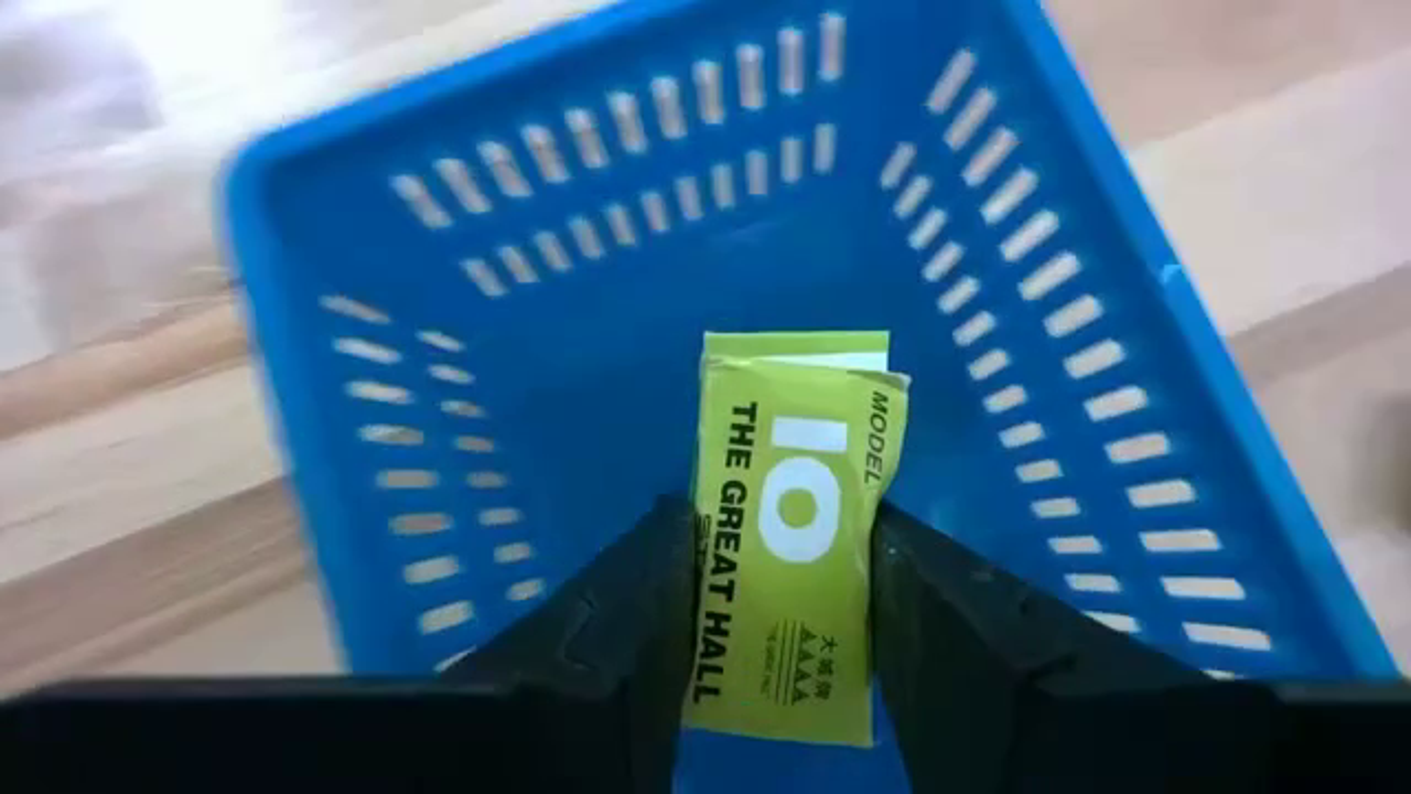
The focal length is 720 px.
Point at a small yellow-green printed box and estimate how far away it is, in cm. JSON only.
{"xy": [801, 389], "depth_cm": 10.3}
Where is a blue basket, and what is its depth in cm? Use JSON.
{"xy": [708, 164], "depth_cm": 13.9}
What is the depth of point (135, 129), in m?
0.17
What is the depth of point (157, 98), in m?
0.17
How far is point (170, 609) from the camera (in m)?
0.14
